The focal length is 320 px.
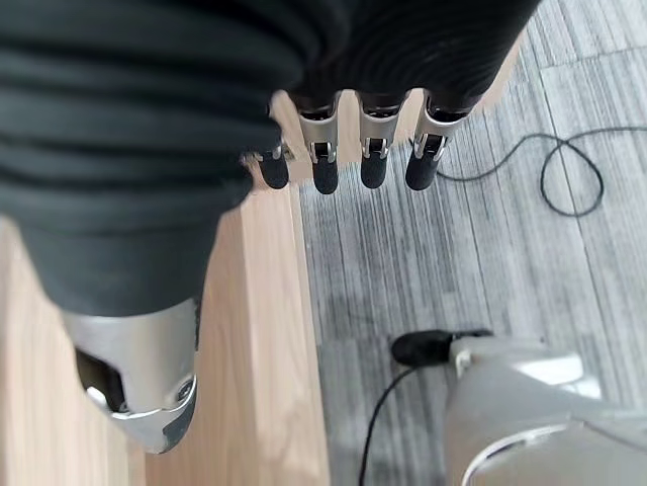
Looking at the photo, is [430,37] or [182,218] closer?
[182,218]

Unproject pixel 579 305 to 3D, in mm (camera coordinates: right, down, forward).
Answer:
(471, 80, 549)

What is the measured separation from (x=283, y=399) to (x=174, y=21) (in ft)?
2.039

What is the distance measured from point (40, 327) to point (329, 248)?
506 millimetres

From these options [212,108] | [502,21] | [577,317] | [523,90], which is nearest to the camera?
[212,108]

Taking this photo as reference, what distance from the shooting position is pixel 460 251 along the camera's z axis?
2.012 feet

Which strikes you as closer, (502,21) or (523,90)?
(502,21)

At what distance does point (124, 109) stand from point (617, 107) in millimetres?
848

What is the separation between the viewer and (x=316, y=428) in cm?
57.9

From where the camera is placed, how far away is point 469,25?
0.068 metres

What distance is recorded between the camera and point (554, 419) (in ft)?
0.629

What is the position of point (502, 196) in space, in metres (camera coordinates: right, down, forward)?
(0.373, -0.118, 0.609)

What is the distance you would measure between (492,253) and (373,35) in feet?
2.065

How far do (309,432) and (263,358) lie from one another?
15.3 cm

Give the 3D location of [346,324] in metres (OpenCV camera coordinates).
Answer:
(0.079, 0.133, 0.649)

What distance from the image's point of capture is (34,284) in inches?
10.45

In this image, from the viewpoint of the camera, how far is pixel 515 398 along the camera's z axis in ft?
0.801

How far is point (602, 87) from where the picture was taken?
591 mm

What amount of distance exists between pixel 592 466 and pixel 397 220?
1.785ft

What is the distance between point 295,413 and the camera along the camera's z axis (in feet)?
1.902

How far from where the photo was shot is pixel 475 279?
1.965 feet

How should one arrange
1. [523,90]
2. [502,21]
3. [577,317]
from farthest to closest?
[523,90] → [577,317] → [502,21]

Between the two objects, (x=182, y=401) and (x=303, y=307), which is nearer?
(x=182, y=401)
